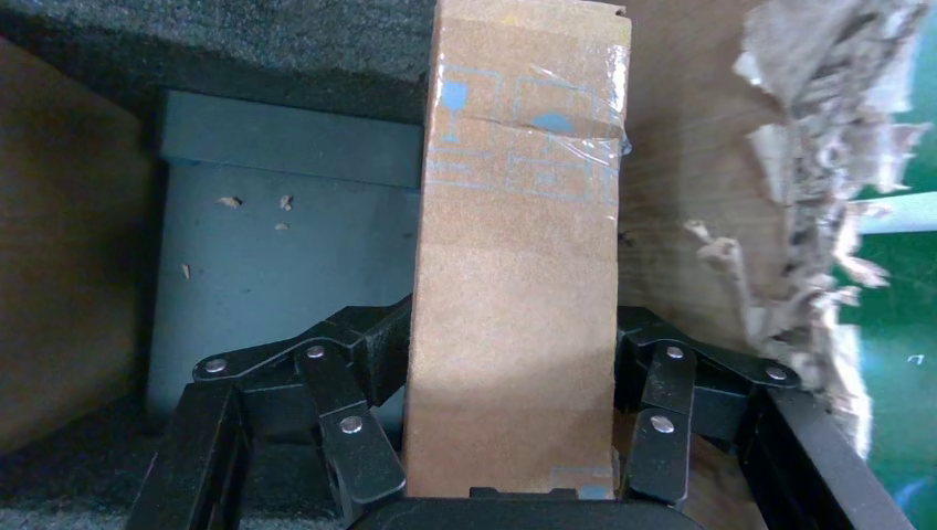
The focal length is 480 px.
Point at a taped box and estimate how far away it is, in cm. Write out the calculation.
Position in the image: (519, 243)
Opposite edges: (419, 245), (616, 253)
Apparent size = sqrt((616 - 419)**2 + (253 - 245)**2) = 197 px
True size ~ 5.0 cm
Distance from the camera = focal length * true size / apparent size = 480 * 5.0 / 197 = 12.2 cm
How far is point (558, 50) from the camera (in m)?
0.125
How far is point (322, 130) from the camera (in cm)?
30.2
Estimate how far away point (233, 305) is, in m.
0.316
